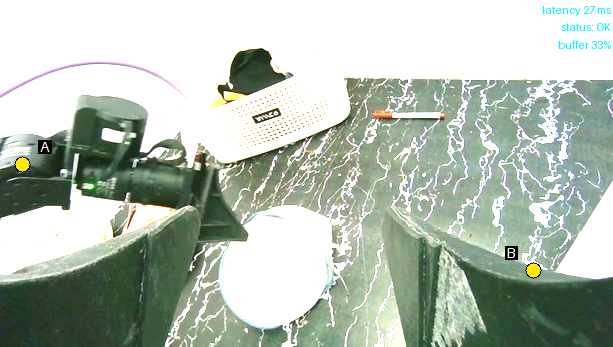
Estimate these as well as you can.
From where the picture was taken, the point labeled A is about 29.5 cm away.
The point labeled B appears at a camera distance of 7.3 cm.
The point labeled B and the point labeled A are 39.5 cm apart.
